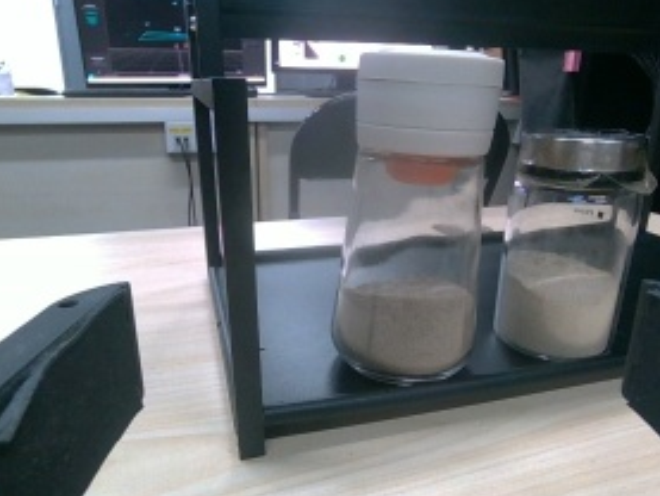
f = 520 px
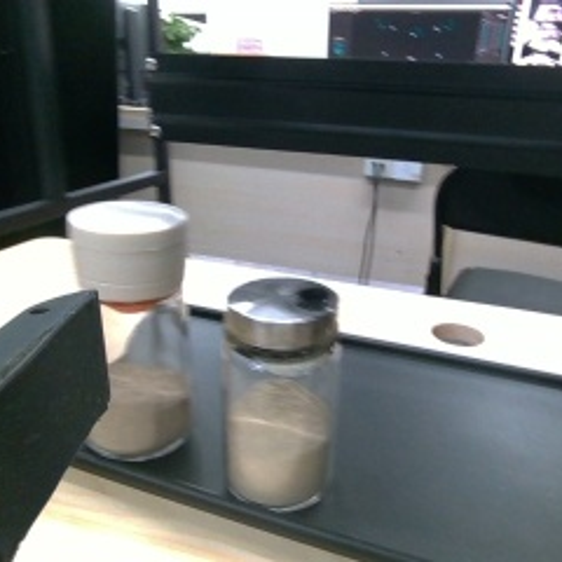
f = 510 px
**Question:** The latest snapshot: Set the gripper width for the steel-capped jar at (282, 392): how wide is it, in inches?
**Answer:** Roughly 2.1 inches.

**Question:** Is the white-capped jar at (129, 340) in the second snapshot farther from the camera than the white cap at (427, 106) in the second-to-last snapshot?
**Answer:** Yep.

